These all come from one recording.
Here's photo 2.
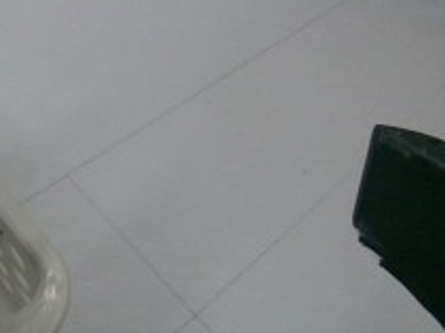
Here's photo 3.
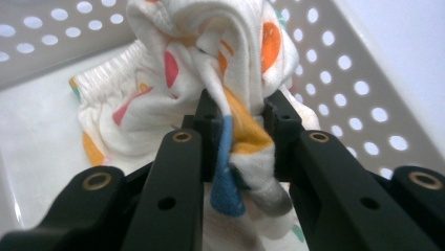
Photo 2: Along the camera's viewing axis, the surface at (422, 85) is thirty-two centimetres out.
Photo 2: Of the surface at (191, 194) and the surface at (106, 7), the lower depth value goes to the surface at (191, 194).
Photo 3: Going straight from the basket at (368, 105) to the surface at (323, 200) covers seven centimetres.
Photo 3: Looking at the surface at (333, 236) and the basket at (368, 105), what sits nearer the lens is the surface at (333, 236).
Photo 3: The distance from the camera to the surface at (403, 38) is twenty-one centimetres.
